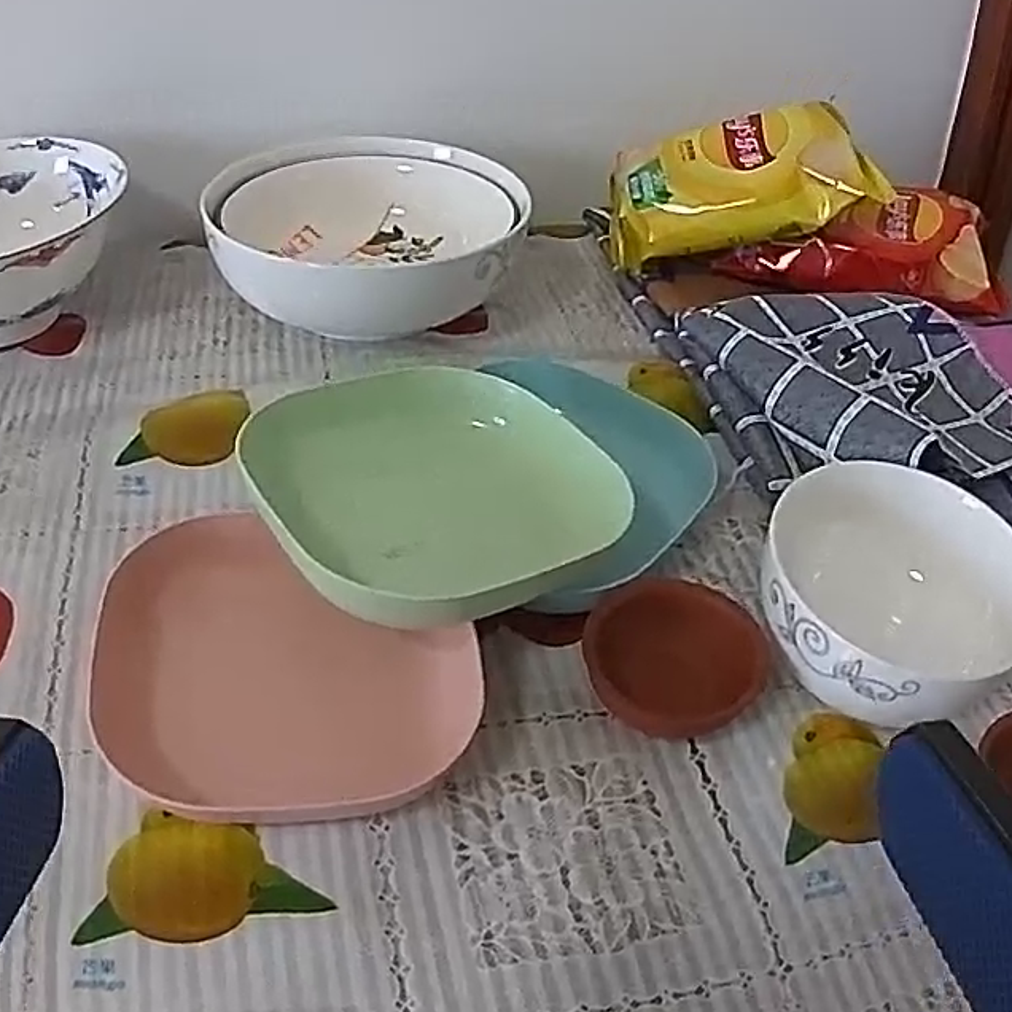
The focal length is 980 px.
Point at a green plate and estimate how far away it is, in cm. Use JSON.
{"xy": [422, 495], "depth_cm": 41.4}
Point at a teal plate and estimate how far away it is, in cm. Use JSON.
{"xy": [669, 467], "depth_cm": 45.9}
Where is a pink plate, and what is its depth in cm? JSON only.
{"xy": [236, 696], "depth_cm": 35.5}
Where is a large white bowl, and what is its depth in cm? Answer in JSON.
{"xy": [387, 295], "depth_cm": 50.8}
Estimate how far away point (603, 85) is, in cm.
67.5
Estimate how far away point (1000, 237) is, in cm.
75.8
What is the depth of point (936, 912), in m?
0.09
